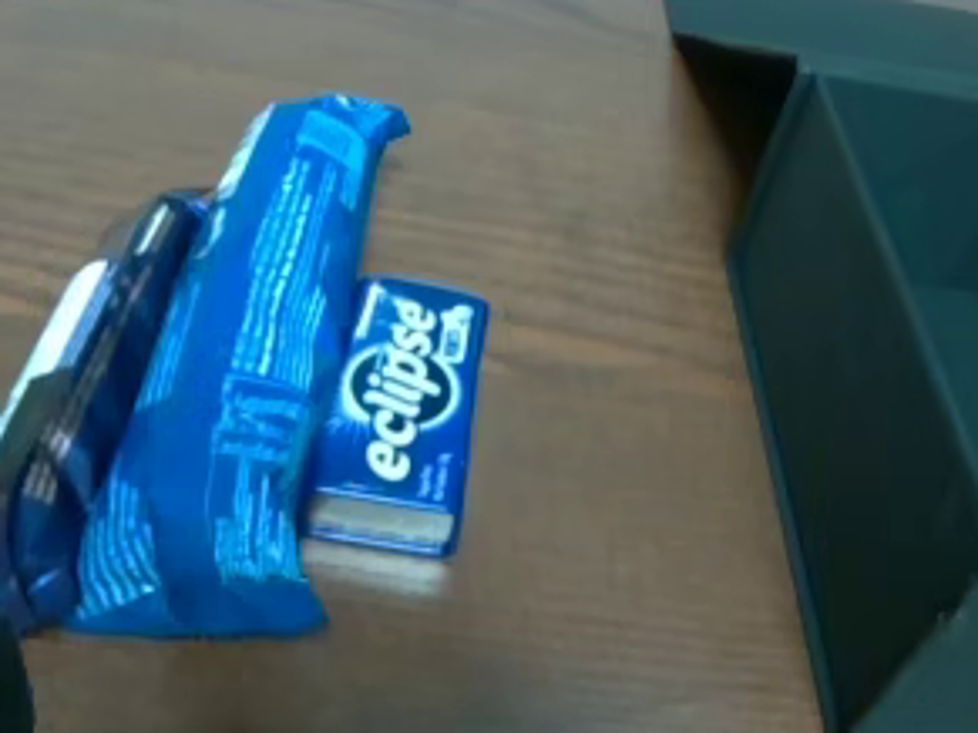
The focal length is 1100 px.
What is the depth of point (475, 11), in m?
0.497
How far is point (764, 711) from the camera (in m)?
0.264
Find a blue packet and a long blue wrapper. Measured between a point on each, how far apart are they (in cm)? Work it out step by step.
Blue packet: pixel (394, 438), depth ≈ 27.6 cm
Long blue wrapper: pixel (193, 543), depth ≈ 23.3 cm
Difference across the image ≈ 4.2 cm
Depth difference = 27.6 - 23.3 = 4.3 cm
Total distance = √(difference across the image² + depth difference²) = √(4.2² + 4.3²) = 6.0 cm
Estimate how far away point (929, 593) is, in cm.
23.0
